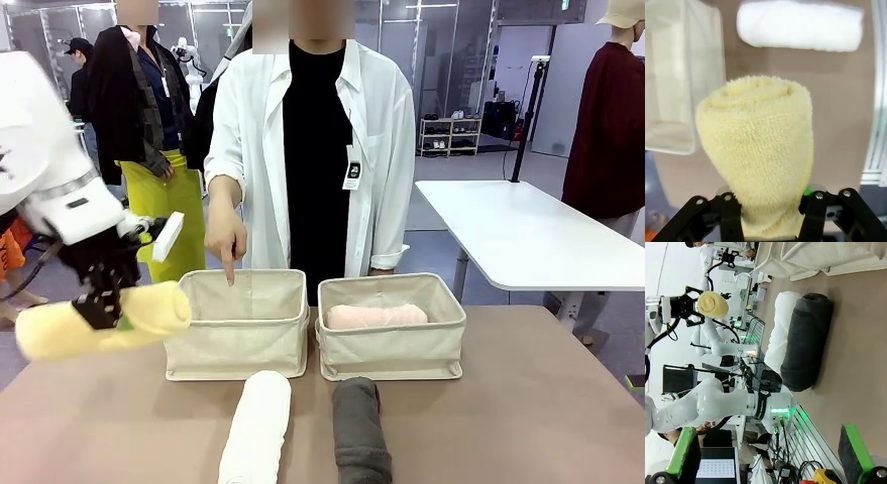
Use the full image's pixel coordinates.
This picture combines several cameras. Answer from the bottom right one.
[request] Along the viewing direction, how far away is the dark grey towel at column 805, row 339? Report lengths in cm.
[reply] roughly 50.4 centimetres
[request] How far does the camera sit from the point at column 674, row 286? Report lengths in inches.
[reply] roughly 156.2 inches
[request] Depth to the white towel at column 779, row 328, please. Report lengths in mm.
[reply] roughly 664 millimetres
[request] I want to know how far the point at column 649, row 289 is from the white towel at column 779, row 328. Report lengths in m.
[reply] roughly 3.972 metres
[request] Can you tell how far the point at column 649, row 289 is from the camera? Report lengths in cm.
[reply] roughly 387.7 centimetres
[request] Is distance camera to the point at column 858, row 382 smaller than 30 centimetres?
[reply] no
